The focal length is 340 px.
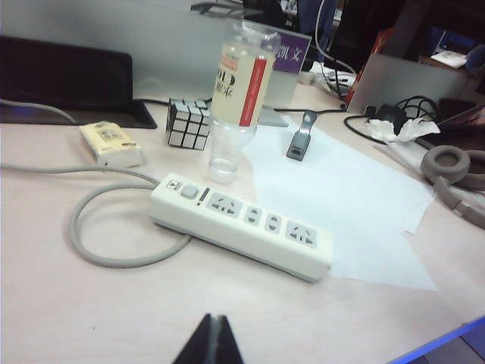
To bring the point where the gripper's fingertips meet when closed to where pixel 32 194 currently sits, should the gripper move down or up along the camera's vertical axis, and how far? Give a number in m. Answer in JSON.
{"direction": "up", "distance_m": 0.026}

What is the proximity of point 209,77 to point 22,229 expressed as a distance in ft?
1.64

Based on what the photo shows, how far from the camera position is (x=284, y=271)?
0.36 metres

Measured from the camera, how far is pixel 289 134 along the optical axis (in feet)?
2.31

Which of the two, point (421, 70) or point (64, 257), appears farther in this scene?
point (421, 70)

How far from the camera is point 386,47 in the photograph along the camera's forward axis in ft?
3.11

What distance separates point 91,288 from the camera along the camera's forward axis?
287 mm

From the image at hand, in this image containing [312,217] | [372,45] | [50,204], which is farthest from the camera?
[372,45]

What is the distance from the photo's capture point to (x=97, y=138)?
43.7 centimetres

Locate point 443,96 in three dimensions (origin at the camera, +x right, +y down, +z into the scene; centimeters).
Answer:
(63.3, -28.2, 112.9)

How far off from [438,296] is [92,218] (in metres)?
0.39

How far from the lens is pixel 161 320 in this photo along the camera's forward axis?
0.912ft

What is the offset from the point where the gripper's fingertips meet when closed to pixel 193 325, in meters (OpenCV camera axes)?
(-0.036, 0.078, 0.186)

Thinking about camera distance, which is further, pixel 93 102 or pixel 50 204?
pixel 93 102

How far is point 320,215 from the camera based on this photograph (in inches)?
18.58

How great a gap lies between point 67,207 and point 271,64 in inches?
10.70

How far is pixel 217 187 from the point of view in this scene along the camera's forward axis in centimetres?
46.6

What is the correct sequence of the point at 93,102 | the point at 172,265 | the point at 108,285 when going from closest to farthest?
the point at 108,285
the point at 172,265
the point at 93,102

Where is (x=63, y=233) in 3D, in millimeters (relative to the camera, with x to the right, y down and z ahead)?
(-175, 48, 328)

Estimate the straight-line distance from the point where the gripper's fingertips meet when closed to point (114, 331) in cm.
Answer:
20.3

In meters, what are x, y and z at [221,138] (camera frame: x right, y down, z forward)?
(-0.035, -0.056, 0.437)

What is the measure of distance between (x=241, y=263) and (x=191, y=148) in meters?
0.24

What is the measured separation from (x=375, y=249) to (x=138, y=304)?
29.4 cm

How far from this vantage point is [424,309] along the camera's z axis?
1.209ft

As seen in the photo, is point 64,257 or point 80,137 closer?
point 64,257

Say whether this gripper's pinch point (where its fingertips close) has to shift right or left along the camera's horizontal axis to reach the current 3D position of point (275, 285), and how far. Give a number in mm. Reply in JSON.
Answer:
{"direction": "right", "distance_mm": 36}

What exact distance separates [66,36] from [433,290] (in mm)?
653
